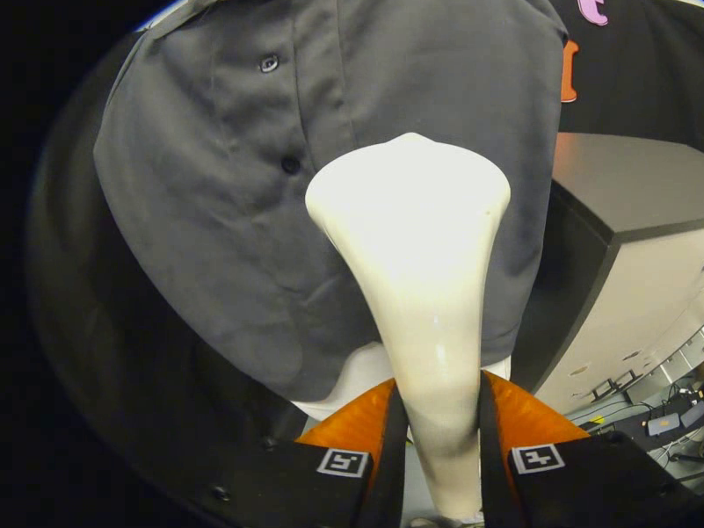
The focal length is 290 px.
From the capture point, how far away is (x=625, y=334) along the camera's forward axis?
0.845ft

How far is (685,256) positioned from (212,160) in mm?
468

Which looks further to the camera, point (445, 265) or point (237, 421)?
point (237, 421)

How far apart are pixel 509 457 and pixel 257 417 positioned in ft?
3.68

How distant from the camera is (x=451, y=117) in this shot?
18.6 cm

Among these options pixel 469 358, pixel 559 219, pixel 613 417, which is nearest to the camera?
pixel 469 358

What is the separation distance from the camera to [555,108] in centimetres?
15.5

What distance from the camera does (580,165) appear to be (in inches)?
9.09

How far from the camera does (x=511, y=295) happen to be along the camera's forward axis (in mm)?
266

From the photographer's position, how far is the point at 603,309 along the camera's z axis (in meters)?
0.21

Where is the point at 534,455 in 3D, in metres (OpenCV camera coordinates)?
(0.045, 0.065, 0.052)

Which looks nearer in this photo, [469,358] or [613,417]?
[469,358]

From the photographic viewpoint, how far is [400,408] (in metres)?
0.11

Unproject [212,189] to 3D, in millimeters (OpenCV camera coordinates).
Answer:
(-115, -64, 202)

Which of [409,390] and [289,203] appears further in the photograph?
[289,203]

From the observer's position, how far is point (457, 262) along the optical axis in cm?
11.5

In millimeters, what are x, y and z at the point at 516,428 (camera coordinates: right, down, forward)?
(54, 70, 76)

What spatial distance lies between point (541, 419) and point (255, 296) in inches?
9.50

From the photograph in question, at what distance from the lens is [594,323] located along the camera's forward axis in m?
0.23

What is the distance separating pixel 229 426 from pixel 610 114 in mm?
1944

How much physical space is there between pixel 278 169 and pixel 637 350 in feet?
2.11

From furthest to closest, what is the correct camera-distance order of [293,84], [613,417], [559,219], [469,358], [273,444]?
1. [613,417]
2. [559,219]
3. [293,84]
4. [469,358]
5. [273,444]

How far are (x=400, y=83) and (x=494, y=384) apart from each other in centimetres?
23.3
